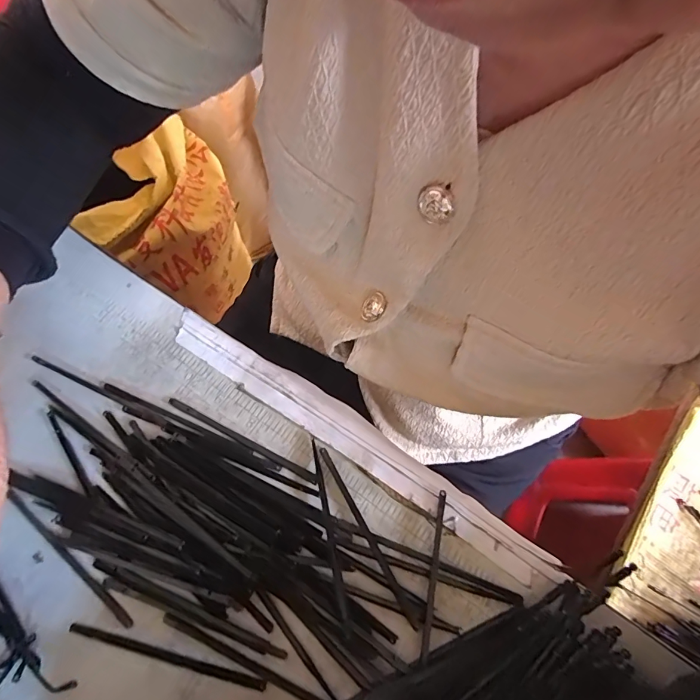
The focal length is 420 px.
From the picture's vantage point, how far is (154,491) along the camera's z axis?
23.0 cm

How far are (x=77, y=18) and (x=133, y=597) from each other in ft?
0.991

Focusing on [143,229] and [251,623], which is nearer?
[251,623]

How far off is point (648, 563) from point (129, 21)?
0.597 m

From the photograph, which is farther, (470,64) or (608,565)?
(608,565)

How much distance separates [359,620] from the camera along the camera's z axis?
0.207m

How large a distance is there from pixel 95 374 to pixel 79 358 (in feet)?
0.052

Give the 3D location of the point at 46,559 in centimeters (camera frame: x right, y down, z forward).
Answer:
(-15.9, 11.0, 22.2)

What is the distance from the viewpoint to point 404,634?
0.686 ft

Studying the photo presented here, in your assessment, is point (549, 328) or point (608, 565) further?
point (608, 565)

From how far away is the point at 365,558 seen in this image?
21.9cm

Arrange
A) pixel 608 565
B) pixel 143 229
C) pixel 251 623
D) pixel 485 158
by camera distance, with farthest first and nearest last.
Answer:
pixel 143 229 → pixel 608 565 → pixel 251 623 → pixel 485 158

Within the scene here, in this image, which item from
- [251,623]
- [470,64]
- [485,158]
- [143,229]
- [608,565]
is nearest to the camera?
[470,64]

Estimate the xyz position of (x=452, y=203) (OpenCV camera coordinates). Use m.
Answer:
(0.046, -0.065, 0.188)

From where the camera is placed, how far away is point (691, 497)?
44.4 cm

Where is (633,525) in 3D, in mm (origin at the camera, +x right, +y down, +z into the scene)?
(292, 181, 435)

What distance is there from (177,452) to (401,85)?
21.3 cm

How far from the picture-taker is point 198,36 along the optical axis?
0.220 meters

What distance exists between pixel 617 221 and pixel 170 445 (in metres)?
0.242

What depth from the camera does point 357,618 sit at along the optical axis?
8.15 inches

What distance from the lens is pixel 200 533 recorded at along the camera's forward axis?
0.223 metres

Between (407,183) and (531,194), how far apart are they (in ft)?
0.172

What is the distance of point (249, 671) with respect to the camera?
20.4 centimetres
